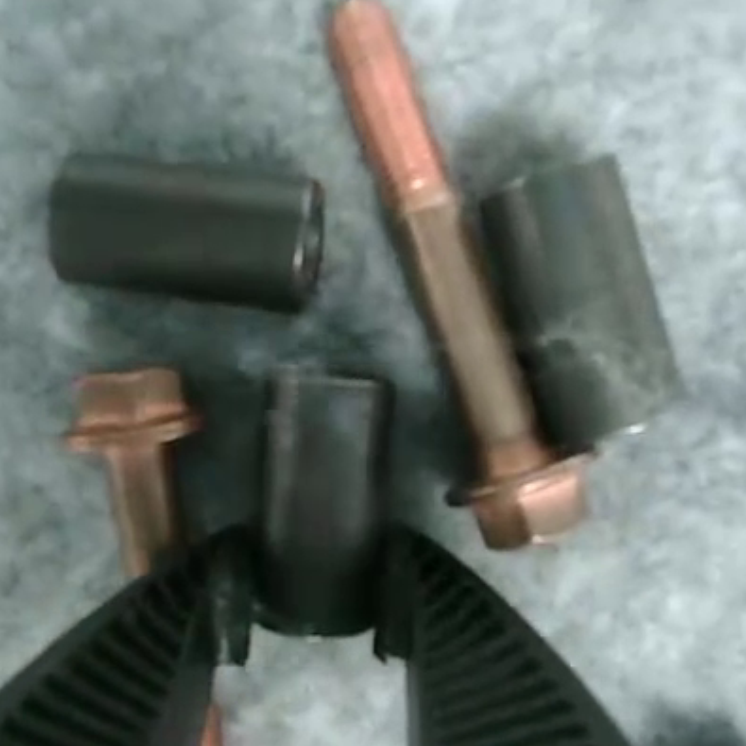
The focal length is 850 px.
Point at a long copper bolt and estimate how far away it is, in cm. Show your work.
Position in the image: (527, 499)
Opposite edges: (328, 38), (547, 536)
Size in the image = √((547 - 328)² + (536 - 38)²) = 544 px
Physical size ≈ 7.2 cm
Distance = focal length × physical size / size in the image = 850 × 7.2 / 544 = 11.2 cm
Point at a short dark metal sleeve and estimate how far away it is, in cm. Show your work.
Position in the image: (204, 233)
Opposite edges: (51, 210), (322, 247)
Size in the image = √((322 - 51)² + (247 - 210)²) = 274 px
Physical size ≈ 3.5 cm
Distance = focal length × physical size / size in the image = 850 × 3.5 / 274 = 10.9 cm
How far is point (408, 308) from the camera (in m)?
0.118
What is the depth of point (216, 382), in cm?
12.1
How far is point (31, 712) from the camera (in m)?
0.087
